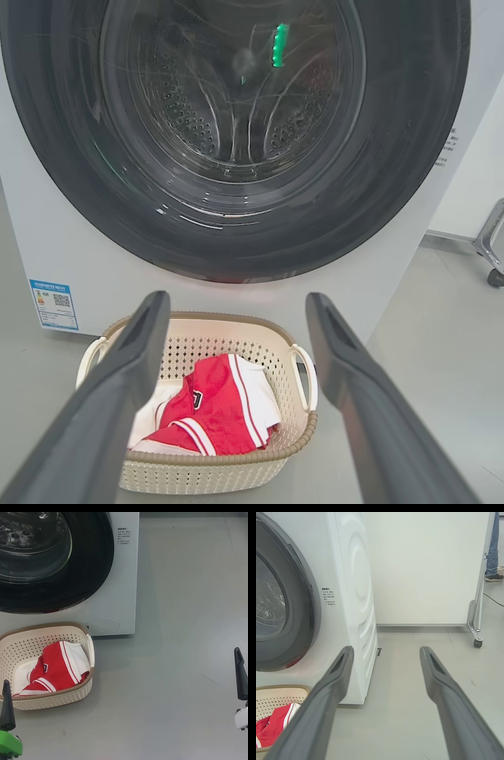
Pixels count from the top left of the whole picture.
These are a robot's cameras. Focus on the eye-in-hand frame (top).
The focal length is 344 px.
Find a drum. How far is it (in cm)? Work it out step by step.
Location: (177, 115)
Edges: (112, 90), (351, 95)
Apparent size = √((351 - 112)² + (95 - 90)²) = 239 px
True size ≈ 27.7 cm
Depth = focal length · true size / apparent size = 344 · 27.7 / 239 = 39.9 cm
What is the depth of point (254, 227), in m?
0.447
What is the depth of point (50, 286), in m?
0.554
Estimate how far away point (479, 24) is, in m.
0.333
